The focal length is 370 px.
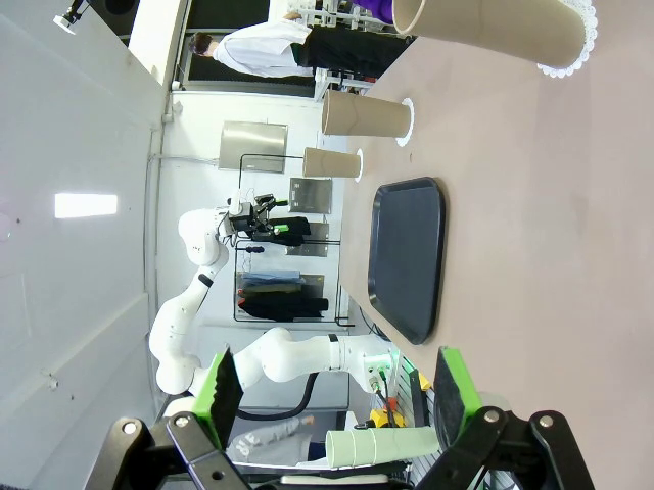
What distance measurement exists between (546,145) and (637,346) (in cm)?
20.1

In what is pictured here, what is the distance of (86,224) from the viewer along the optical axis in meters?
2.520

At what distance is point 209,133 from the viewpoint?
4173 mm

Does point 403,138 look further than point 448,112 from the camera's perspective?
Yes

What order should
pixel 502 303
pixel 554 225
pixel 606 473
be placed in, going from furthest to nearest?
pixel 502 303, pixel 554 225, pixel 606 473

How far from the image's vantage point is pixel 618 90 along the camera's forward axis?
206mm

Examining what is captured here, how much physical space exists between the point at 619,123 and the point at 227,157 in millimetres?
4398

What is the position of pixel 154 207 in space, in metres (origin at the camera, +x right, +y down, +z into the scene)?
(-2.044, -0.545, 3.923)

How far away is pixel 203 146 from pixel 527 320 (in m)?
4.433

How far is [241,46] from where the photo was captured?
6.866 feet

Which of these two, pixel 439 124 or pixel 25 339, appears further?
pixel 25 339

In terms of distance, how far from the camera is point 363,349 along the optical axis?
3.483ft

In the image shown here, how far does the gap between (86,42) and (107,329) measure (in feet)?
8.076

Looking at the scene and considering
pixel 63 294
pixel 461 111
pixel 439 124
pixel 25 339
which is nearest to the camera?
pixel 461 111

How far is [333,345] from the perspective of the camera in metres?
1.059

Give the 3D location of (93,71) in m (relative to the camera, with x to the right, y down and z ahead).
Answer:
(-1.917, -1.472, 2.284)

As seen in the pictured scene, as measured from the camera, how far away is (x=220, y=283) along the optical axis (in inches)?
170.48

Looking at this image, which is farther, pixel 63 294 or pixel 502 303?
pixel 63 294

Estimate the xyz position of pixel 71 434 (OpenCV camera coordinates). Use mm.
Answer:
(-1970, 1355, 2065)

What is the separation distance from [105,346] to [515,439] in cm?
354.9

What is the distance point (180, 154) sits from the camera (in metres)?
4.120

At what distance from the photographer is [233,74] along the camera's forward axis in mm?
4221

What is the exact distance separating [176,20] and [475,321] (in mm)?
4912
